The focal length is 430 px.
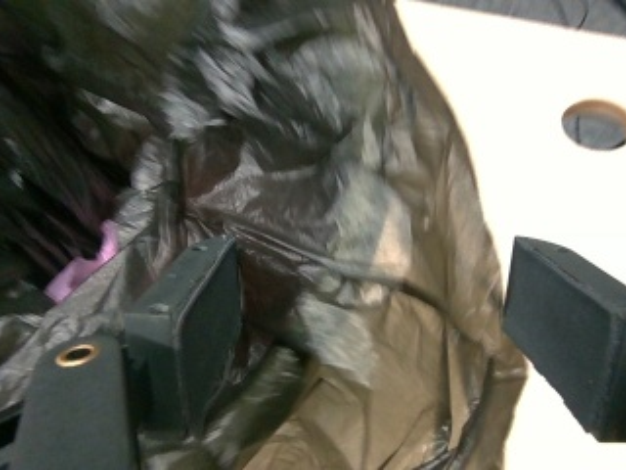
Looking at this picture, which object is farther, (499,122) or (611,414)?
(499,122)

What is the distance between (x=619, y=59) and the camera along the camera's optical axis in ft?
1.049

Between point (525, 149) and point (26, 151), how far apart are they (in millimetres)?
311

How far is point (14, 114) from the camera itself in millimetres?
201

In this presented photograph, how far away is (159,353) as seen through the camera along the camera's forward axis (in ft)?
0.219

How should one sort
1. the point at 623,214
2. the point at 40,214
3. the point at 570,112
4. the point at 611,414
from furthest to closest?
the point at 570,112
the point at 623,214
the point at 40,214
the point at 611,414

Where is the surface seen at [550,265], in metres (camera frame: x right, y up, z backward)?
(0.047, -0.006, -0.080)

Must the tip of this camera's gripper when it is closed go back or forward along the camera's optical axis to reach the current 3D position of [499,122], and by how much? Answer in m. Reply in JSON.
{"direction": "forward", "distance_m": 0.211}

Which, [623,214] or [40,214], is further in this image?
[623,214]

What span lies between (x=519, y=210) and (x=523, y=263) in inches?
8.86

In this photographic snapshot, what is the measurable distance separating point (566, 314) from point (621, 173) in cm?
27.2

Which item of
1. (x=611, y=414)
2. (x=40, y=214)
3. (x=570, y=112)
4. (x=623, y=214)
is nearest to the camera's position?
(x=611, y=414)

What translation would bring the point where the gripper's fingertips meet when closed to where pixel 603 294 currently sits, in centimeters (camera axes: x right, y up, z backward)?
(3.4, -0.4, 4.3)

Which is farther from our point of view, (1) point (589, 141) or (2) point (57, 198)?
(1) point (589, 141)

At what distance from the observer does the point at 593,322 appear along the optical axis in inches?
2.68

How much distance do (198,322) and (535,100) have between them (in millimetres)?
338

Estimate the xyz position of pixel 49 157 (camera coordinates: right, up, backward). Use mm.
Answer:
(-127, 37, -212)

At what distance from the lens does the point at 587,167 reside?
0.290 meters

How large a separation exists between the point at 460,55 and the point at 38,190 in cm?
32.8

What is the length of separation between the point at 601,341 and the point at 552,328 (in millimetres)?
13

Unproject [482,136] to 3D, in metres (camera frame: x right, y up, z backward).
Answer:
(0.131, 0.076, -0.322)

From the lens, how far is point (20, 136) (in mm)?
203

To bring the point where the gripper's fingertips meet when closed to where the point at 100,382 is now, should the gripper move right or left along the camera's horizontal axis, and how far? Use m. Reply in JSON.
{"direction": "left", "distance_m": 0.043}

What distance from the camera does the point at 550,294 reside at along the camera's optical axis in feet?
0.263

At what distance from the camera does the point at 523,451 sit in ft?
0.766

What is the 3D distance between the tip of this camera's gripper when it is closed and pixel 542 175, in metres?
0.243

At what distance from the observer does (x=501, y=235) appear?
0.286 metres
